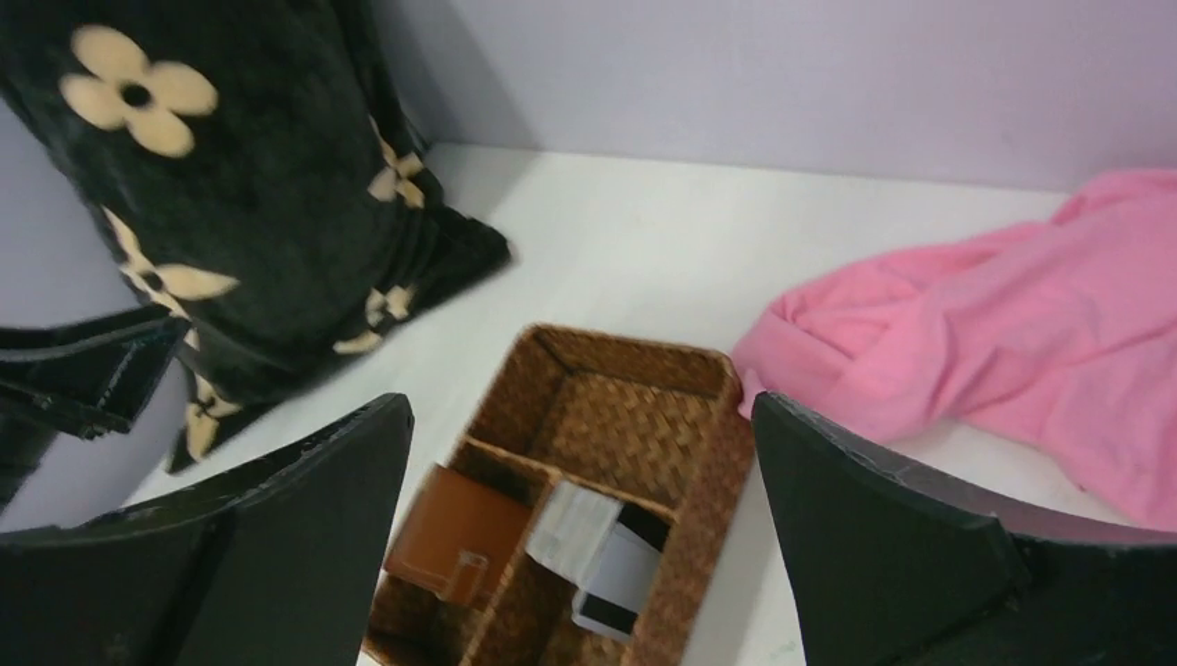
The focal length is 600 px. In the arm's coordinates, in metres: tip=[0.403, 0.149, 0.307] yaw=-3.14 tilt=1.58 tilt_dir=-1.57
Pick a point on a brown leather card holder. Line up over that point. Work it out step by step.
Brown leather card holder: at (453, 543)
Spot straight below the gripper: (778, 648)
Gap right in the picture ≈ -0.199 m
Gap up in the picture ≈ 0.071 m
Picture right, in the arm's axes = (cos(yaw), sin(yaw)) = (cos(-3.14), sin(-3.14)) = (-1.000, -0.002)
Picture up, in the arm's axes = (-sin(yaw), cos(yaw)) = (0.002, -1.000)
Move = gap right × picture right + gap up × picture up = -0.199 × (-1.000, -0.002) + 0.071 × (0.002, -1.000) = (0.199, -0.071) m
Target = tip + move = (0.403, 0.149) + (0.199, -0.071) = (0.602, 0.078) m
Length of the move = √(0.199² + (-0.071)²) = 0.211 m
Lined up already (within 0.02 m)? 0.211 ≥ 0.02, so no
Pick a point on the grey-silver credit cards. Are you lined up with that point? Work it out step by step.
Grey-silver credit cards: at (593, 547)
Spot straight below the gripper: (778, 648)
Gap right in the picture ≈ -0.087 m
Gap up in the picture ≈ 0.048 m
Picture right, in the arm's axes = (cos(yaw), sin(yaw)) = (cos(-3.14), sin(-3.14)) = (-1.000, -0.002)
Picture up, in the arm's axes = (-sin(yaw), cos(yaw)) = (0.002, -1.000)
Move = gap right × picture right + gap up × picture up = -0.087 × (-1.000, -0.002) + 0.048 × (0.002, -1.000) = (0.087, -0.048) m
Target = tip + move = (0.403, 0.149) + (0.087, -0.048) = (0.490, 0.101) m
Length of the move = √(0.087² + (-0.048)²) = 0.099 m
Lined up (within 0.02 m)? 0.099 ≥ 0.02, so no
